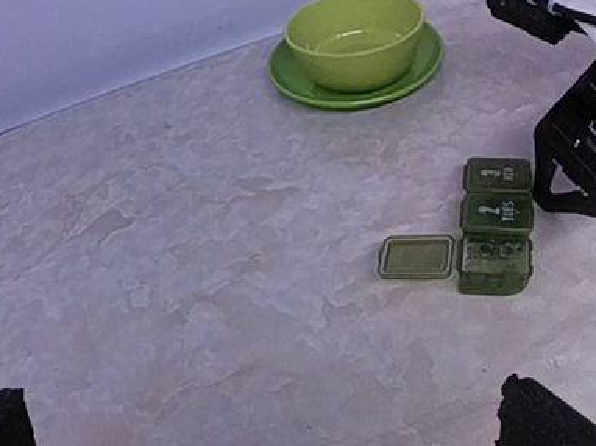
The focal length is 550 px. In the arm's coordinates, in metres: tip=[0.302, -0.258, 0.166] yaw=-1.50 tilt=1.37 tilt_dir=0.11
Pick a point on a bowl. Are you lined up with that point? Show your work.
Bowl: pixel (370, 58)
Going straight down, the gripper lands: below the picture
Gap right in the picture ≈ 0.061 m
Gap up in the picture ≈ 0.298 m
Picture right, in the arm's axes = (cos(yaw), sin(yaw)) = (cos(-1.50), sin(-1.50)) = (0.071, -0.997)
Picture up, in the arm's axes = (-sin(yaw), cos(yaw)) = (0.997, 0.071)
Move = gap right × picture right + gap up × picture up = 0.061 × (0.071, -0.997) + 0.298 × (0.997, 0.071) = (0.301, -0.040) m
New position = tip + move = (0.302, -0.258) + (0.301, -0.040) = (0.603, -0.298) m
Distance to move = √(0.301² + (-0.040)²) = 0.304 m
Lined up (within 0.02 m)? 0.304 ≥ 0.02, so no
